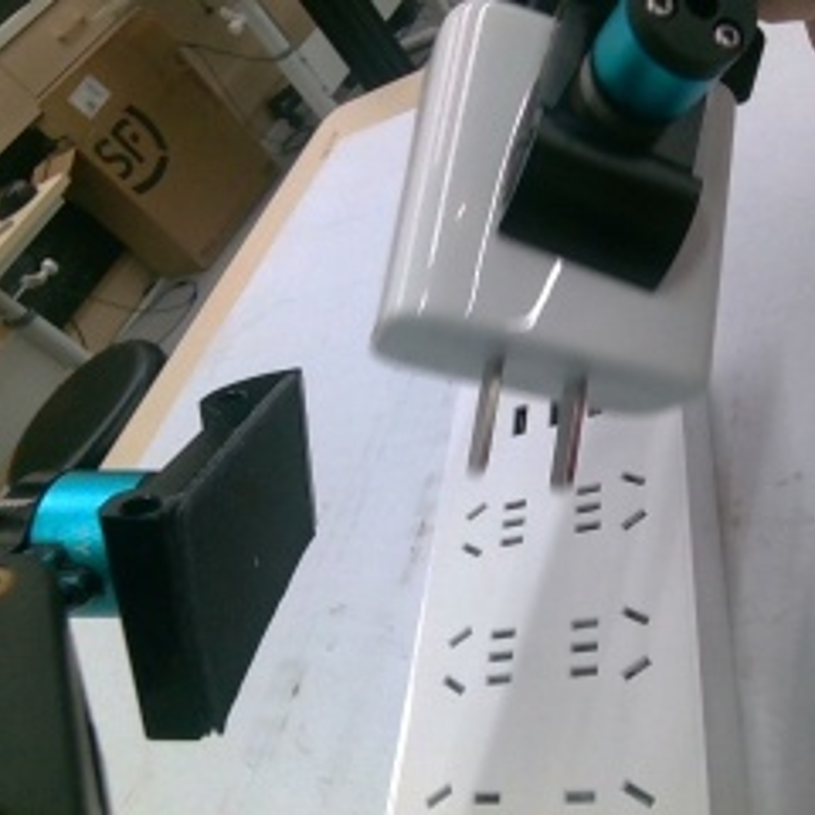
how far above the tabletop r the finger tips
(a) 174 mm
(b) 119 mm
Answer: (b) 119 mm
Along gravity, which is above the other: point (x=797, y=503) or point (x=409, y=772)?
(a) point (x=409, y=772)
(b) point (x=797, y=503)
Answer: (a) point (x=409, y=772)
